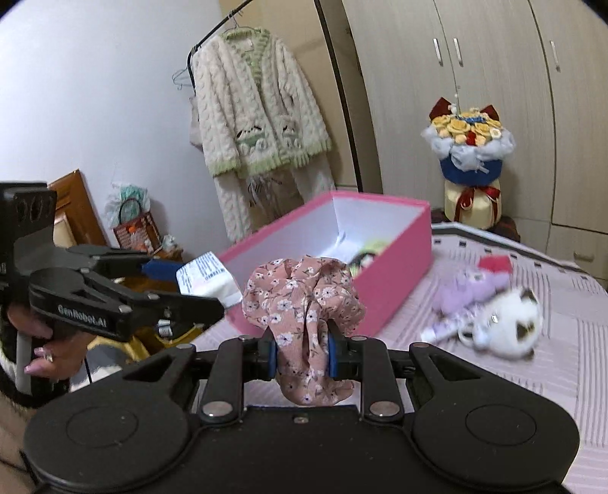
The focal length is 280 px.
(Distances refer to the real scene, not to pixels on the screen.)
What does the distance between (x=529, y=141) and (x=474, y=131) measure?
305 mm

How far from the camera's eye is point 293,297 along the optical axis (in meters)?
0.123

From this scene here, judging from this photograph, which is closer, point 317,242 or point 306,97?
point 317,242

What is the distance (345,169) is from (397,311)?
42.10 inches

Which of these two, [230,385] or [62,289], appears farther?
[62,289]

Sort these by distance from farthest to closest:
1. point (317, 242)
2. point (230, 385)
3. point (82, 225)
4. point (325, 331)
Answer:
point (82, 225), point (317, 242), point (325, 331), point (230, 385)

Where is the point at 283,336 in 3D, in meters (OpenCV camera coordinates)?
(-0.007, 0.029, 0.112)

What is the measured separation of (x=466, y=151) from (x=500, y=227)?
0.307 m

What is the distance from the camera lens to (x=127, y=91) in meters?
1.086

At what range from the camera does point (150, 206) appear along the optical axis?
4.351 feet

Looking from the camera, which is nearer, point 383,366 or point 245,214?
point 383,366

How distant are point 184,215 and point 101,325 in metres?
1.569

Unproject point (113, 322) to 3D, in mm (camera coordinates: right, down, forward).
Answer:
(-97, 30, 121)

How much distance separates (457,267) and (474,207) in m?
0.415

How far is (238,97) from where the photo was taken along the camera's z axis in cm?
94.5

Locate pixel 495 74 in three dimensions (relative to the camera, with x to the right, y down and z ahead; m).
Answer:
(0.631, -0.612, 0.593)

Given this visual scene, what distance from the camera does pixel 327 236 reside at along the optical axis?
0.547m

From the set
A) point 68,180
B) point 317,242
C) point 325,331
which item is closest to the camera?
point 325,331

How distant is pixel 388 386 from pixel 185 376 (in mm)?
57

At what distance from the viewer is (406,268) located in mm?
363

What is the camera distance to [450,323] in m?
0.307

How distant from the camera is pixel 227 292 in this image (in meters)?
0.189

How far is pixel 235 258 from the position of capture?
413mm
